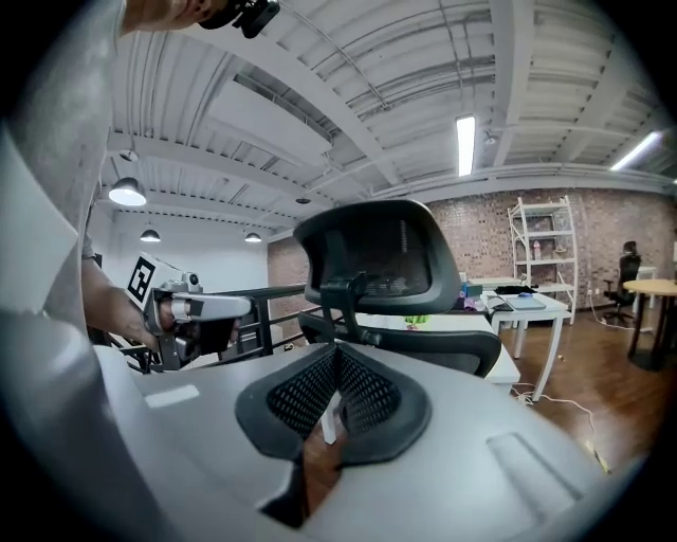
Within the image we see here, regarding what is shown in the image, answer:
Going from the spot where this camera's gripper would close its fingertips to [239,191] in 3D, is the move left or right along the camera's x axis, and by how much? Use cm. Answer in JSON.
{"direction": "left", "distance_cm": 233.0}

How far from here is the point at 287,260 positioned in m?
5.666

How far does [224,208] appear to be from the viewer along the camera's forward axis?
3616 millimetres

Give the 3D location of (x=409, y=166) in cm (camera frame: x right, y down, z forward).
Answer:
(138.1, -196.0, 269.8)

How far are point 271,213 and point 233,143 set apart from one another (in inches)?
114.75

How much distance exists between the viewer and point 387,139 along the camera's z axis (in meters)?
2.000

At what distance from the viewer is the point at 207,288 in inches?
170.39

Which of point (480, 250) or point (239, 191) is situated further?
point (239, 191)

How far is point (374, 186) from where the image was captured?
347.1 cm

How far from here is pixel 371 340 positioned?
0.871ft

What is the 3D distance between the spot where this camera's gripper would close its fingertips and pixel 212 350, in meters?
0.203

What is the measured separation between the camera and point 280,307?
5957 mm

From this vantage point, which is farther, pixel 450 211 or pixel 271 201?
pixel 271 201

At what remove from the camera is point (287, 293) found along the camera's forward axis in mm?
1079

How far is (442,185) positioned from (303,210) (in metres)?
3.850

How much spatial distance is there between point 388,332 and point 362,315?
2.760ft

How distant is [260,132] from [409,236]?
84.85 inches

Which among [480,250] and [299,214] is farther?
[299,214]

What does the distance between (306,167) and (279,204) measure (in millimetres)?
1860

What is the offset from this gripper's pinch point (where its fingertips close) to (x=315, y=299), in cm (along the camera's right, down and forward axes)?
(-4.7, 2.1, 25.2)

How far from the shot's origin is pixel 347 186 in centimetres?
306.5

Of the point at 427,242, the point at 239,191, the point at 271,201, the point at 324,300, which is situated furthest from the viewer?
the point at 271,201

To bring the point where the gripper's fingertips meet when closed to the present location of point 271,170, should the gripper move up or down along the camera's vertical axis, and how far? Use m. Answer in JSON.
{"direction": "up", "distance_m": 1.867}

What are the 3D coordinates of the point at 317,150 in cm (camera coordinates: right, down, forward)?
(-29.2, -156.9, 188.6)

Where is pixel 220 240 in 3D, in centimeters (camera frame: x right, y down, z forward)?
(-401.0, -87.0, 464.7)

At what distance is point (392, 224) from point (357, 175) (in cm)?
328.4

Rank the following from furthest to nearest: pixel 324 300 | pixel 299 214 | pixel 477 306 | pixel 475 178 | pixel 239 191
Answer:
pixel 299 214
pixel 239 191
pixel 475 178
pixel 477 306
pixel 324 300
